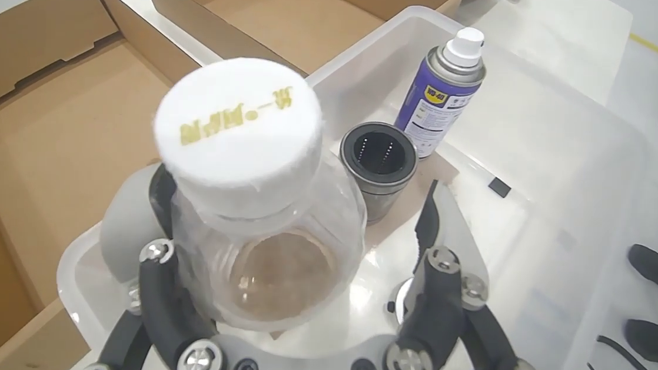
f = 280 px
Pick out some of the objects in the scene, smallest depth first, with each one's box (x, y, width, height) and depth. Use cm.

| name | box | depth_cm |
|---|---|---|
| purple spray can | [394, 28, 92, 131] | 18.3 |
| black metal cylinder | [340, 122, 77, 103] | 20.6 |

